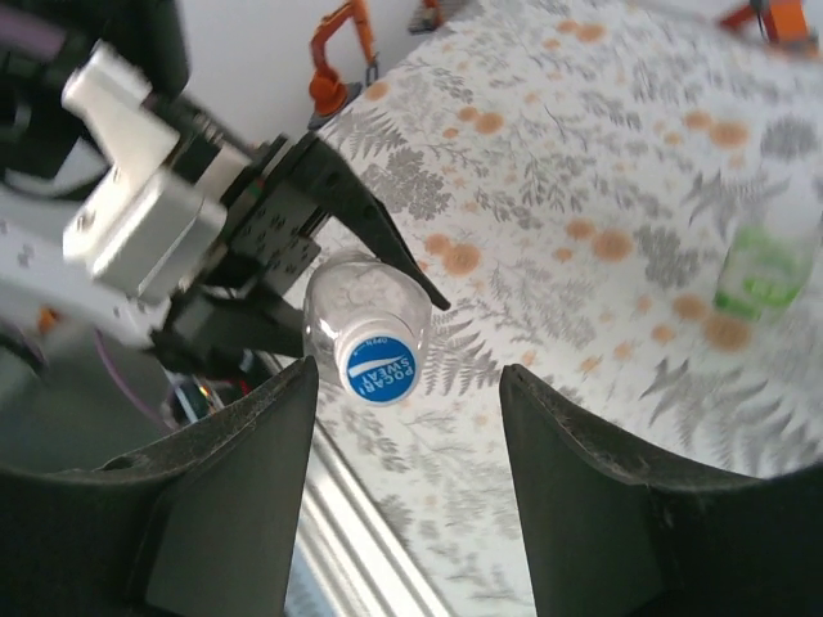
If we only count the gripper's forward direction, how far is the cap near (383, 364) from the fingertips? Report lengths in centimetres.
about 1.6 centimetres
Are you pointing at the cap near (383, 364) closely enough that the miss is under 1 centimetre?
nope
